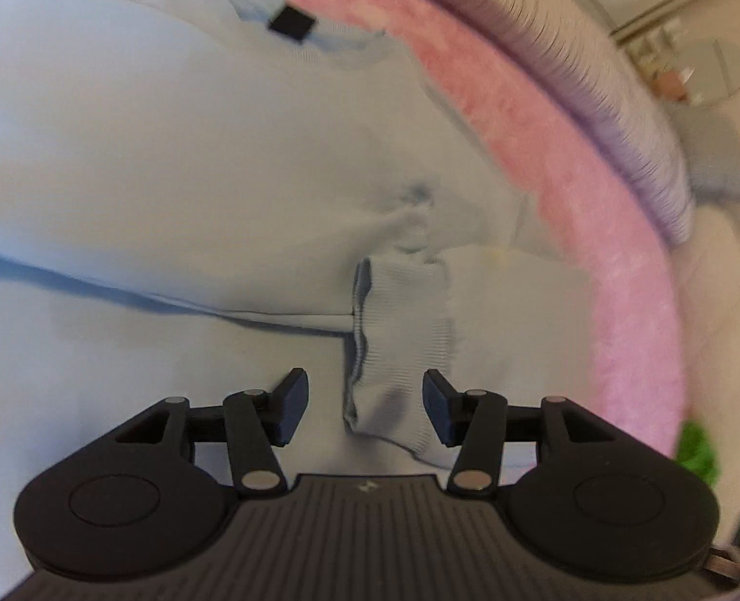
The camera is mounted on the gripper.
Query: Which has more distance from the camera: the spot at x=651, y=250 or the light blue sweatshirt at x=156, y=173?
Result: the spot at x=651, y=250
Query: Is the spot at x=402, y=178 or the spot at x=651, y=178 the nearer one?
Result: the spot at x=402, y=178
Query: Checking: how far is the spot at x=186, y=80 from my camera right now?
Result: 15.9 cm
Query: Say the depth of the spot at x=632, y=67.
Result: 50.8 cm
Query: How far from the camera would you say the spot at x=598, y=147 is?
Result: 50.8 cm
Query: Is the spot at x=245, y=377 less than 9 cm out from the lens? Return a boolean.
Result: false
